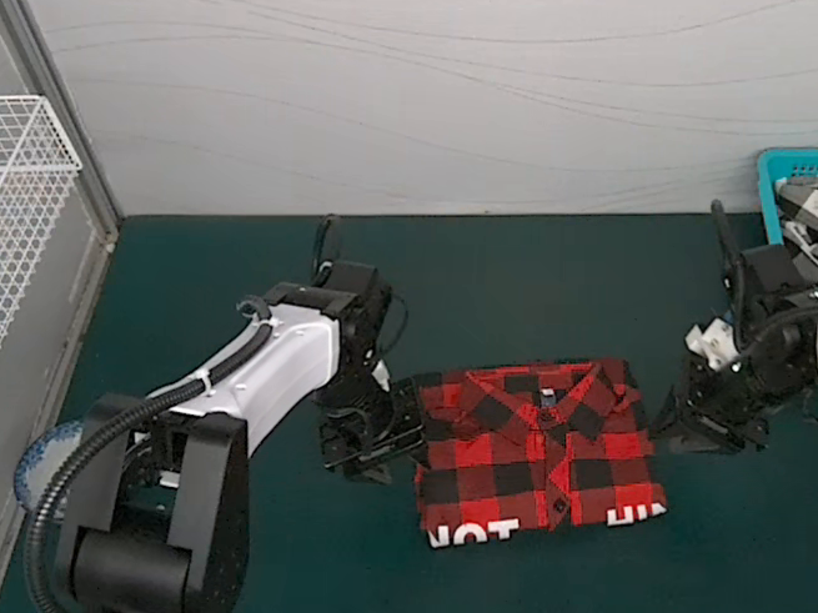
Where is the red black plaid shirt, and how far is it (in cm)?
(501, 451), 95.7 cm
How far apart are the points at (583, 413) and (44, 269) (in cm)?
54.9
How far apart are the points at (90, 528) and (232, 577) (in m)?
0.085
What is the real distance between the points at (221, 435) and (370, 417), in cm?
31.1
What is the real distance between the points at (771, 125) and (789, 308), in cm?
52.2
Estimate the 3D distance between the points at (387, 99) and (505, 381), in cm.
38.2
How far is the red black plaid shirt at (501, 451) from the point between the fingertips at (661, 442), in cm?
16.6
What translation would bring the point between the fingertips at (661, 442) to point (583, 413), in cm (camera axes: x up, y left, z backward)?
2.1, 7.4, -6.9
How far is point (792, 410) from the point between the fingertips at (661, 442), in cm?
16.9
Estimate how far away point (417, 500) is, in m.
0.954
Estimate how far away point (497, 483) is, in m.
0.945
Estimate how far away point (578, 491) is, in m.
0.933
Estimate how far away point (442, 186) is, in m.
1.199
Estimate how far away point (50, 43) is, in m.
1.066
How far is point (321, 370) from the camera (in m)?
0.693
